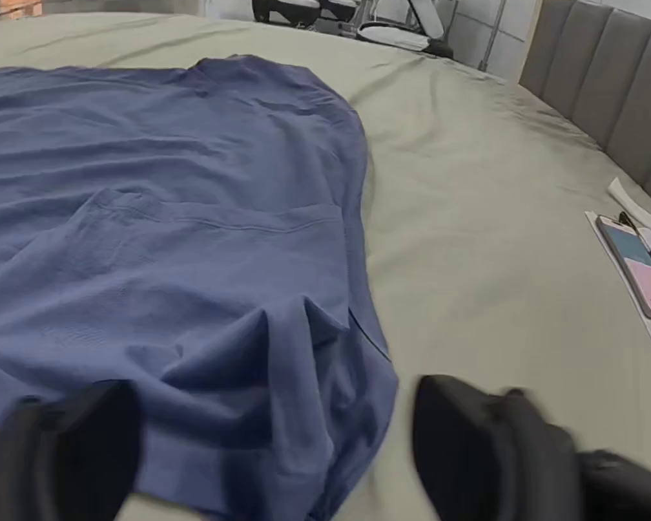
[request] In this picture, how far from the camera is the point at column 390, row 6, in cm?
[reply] 463.9
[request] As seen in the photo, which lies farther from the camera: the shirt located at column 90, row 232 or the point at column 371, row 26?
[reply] point at column 371, row 26
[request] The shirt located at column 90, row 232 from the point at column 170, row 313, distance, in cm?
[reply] 8.3
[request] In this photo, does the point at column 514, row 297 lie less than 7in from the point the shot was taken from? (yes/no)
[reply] no
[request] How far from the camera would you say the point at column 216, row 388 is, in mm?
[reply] 148
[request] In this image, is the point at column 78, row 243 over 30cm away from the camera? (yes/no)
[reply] no
